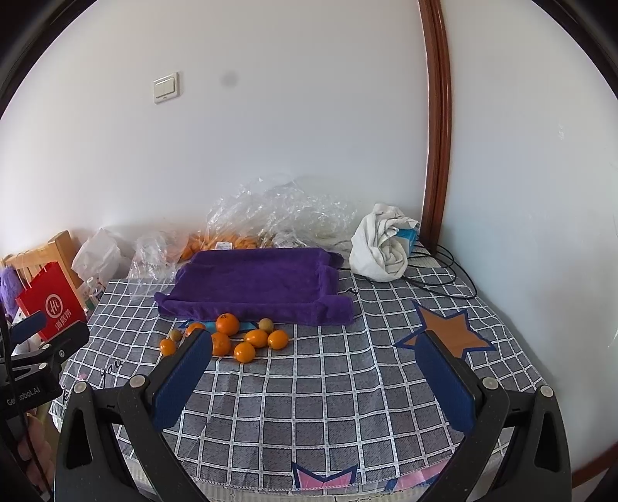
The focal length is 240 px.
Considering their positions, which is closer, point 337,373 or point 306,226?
point 337,373

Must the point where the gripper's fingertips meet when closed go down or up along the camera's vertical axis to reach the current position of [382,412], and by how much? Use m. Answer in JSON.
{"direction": "down", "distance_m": 0.163}

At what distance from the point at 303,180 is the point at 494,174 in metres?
0.518

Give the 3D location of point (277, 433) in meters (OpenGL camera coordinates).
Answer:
(-0.047, -0.224, -0.251)

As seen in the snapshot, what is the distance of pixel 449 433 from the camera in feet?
0.725

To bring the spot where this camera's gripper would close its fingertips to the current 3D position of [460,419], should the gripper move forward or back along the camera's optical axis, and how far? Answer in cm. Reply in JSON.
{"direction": "back", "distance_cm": 7.1}

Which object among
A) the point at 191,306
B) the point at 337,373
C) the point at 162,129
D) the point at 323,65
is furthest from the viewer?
the point at 162,129

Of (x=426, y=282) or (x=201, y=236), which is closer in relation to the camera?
(x=426, y=282)

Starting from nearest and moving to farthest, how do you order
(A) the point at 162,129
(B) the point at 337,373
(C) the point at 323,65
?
1. (B) the point at 337,373
2. (C) the point at 323,65
3. (A) the point at 162,129

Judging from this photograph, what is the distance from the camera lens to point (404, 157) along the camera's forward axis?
0.639 meters

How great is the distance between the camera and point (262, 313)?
0.421 m

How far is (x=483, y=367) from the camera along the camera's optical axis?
30.3 cm

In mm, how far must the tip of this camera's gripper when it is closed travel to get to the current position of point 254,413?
239

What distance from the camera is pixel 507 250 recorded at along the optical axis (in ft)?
1.331

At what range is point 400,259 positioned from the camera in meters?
0.524

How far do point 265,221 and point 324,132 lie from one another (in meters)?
0.306

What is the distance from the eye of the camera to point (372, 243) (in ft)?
1.710

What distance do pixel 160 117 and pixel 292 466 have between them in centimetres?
86.4

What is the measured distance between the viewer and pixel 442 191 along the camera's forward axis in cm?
63.8

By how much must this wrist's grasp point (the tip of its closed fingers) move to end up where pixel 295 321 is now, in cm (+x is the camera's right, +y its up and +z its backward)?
(-3.4, -6.9, -29.4)

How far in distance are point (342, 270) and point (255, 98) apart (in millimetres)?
522

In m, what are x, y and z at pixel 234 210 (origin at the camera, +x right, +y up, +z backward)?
(-0.229, 0.151, -0.646)

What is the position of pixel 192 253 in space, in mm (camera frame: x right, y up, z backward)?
(-361, 29, -644)

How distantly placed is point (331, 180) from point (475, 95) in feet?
1.619

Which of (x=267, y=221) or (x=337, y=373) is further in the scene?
(x=267, y=221)

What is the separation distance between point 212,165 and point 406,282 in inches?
24.16

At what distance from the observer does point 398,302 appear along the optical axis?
1.502ft
